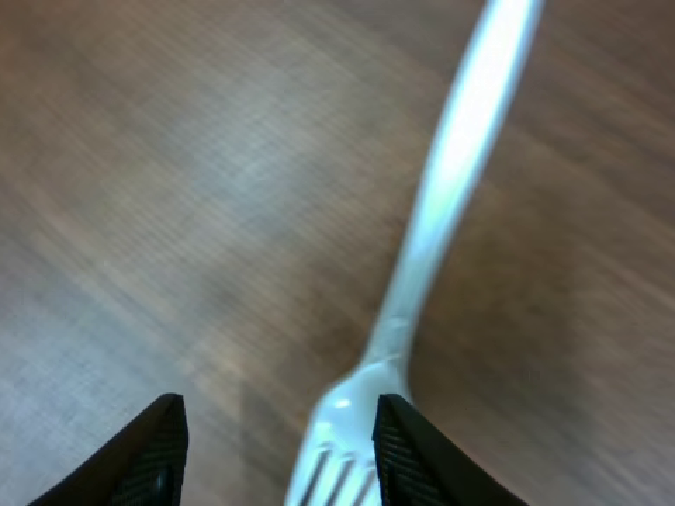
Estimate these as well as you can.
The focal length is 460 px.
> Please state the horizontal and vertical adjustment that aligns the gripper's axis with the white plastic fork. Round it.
Right 2 cm / down 5 cm.
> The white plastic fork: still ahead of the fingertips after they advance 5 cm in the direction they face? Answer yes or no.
No.
